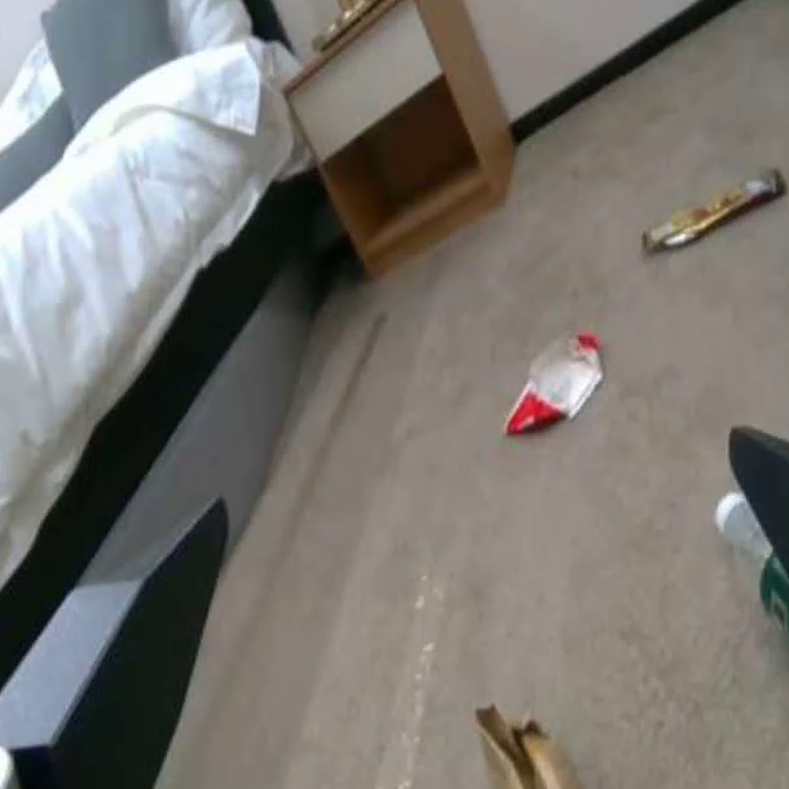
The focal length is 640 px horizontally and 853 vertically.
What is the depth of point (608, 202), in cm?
120.8
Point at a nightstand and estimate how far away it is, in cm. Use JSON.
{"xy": [450, 144], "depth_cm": 178.6}
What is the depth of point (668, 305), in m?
0.890
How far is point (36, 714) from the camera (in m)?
0.080
